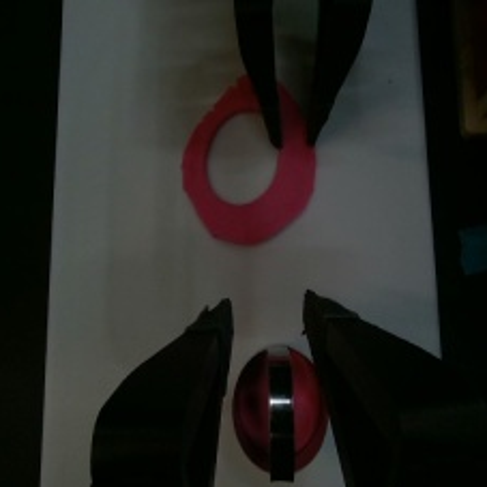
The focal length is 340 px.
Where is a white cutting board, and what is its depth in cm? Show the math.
Position in the image: (134, 267)
Opposite edges: (53, 270), (435, 274)
Size in the image = sqrt((435 - 53)^2 + (274 - 270)^2) = 382 px
Actual size: about 25.1 cm
Depth = focal length * actual size / size in the image = 340 * 25.1 / 382 = 22.3 cm
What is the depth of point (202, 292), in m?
0.218
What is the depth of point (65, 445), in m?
0.211
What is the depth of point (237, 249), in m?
0.220
